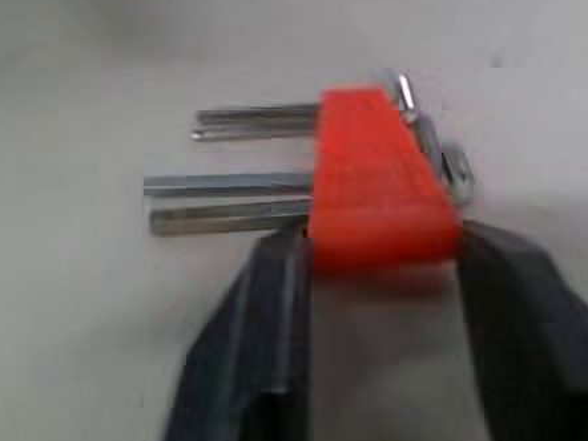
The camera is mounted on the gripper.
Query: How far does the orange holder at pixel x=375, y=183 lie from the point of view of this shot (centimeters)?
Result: 10.2 cm
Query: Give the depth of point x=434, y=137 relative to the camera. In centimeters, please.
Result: 11.9 cm
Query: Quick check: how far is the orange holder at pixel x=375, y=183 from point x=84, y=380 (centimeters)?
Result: 6.4 cm
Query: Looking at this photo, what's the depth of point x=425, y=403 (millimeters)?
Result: 78 mm
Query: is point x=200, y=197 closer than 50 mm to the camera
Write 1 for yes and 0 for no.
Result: 0
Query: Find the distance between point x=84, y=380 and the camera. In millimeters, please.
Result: 92 mm
